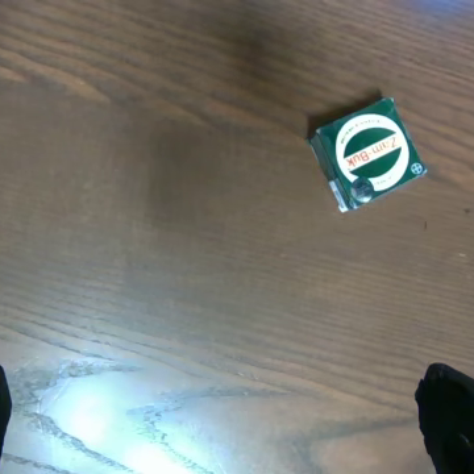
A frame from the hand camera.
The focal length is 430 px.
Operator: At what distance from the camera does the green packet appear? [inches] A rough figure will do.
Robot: 12 inches
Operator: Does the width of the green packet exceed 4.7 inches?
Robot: No
